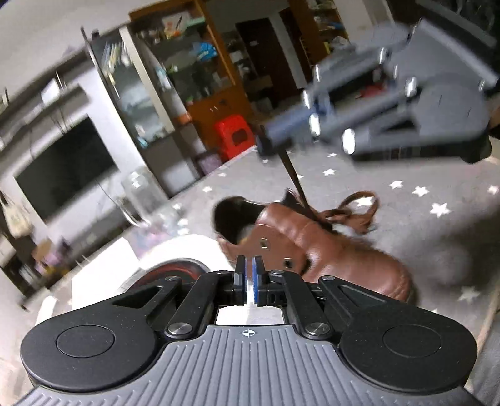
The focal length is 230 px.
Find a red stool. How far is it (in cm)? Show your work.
Location: (233, 134)
Edges: (221, 141), (250, 128)
Size in the image = √((250 - 221)² + (141 - 128)²) = 32 px
Physical size ≈ 32.7 cm
Depth = focal length · physical size / size in the image = 230 · 32.7 / 32 = 235.0 cm
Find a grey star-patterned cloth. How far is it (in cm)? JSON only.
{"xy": [422, 225], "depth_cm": 24.6}
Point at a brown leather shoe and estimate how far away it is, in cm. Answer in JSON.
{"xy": [328, 250], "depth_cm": 21.3}
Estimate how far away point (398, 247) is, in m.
0.241
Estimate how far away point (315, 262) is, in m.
0.209
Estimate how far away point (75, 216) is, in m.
1.949
